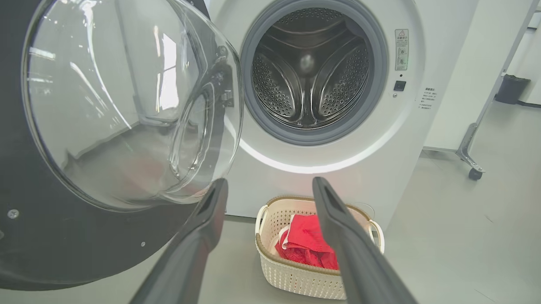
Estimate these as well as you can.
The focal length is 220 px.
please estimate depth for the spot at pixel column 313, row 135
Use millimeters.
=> 534 mm
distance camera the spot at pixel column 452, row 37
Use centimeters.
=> 40.1 cm
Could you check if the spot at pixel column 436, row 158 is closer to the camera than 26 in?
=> No
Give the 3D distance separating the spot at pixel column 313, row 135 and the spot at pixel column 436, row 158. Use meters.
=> 0.984 m
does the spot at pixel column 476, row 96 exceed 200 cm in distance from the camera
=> No
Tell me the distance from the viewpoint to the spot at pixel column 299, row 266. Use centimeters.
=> 41.7 cm
